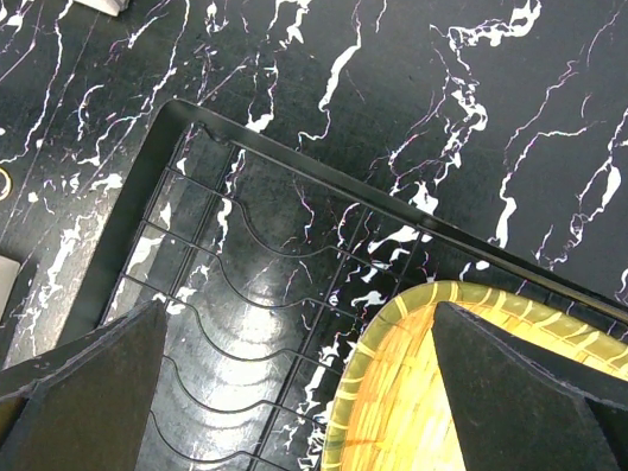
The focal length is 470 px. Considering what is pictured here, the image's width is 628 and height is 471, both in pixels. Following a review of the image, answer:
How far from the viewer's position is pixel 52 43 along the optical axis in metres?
0.307

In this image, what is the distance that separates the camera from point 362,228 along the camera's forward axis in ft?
1.023

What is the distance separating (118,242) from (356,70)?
18.9cm

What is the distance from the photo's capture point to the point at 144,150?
0.248m

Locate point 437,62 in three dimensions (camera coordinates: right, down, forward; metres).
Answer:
(0.082, -0.115, 0.314)

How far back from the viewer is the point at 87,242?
0.308m

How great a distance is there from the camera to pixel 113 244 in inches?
10.88

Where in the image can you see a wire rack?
(141, 204)

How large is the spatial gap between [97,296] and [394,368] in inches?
7.43

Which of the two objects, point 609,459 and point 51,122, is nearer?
point 609,459

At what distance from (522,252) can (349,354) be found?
13.5 centimetres

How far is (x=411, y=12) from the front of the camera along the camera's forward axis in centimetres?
31.3

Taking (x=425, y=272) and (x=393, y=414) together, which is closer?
(x=393, y=414)

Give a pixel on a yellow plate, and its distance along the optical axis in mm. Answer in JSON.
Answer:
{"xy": [441, 436], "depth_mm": 282}

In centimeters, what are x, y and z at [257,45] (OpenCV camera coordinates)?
(-3.8, -12.6, 31.1)

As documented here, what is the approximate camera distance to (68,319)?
0.271m

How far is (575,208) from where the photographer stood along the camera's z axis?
12.41 inches

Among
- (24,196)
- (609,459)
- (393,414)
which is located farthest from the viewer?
(24,196)

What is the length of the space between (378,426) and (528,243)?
157 millimetres
